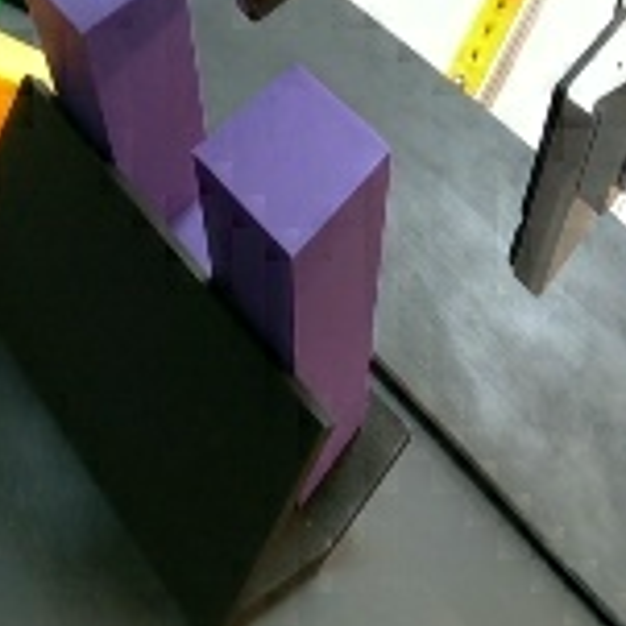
Q: What distance is the point at [43, 321] from the camera at, in centimetres?
A: 18.1 cm
Q: Tell me the distance from the viewpoint to the point at [230, 317]. Report lengths in centimetres.
A: 15.4 cm
Q: What is the distance between the camera and the point at [2, 225], in centimetres?
A: 18.9 cm
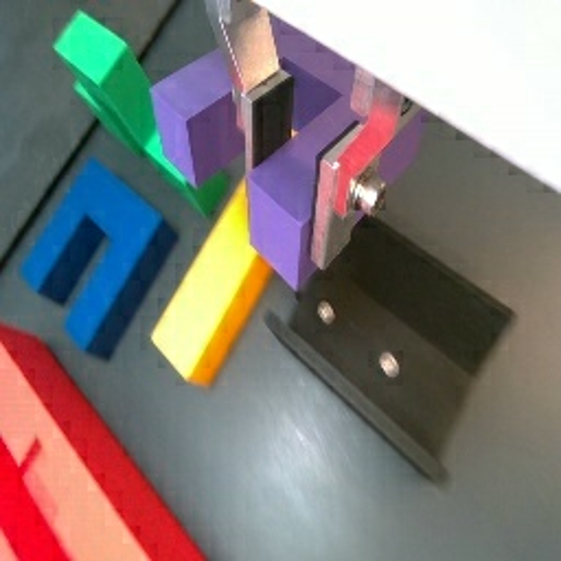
Q: What distance is the point at [408, 393] from the camera at, in centimetres?
A: 22.5 cm
Q: Tell me the distance from the viewpoint to the point at [112, 353]. Report lengths in centimetres.
A: 29.1 cm
Q: What is the distance between the camera and the point at [518, 505], in centimetres?
A: 20.2 cm
